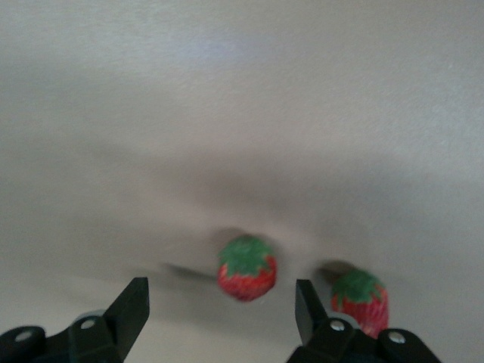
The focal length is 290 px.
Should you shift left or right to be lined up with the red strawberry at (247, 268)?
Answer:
right
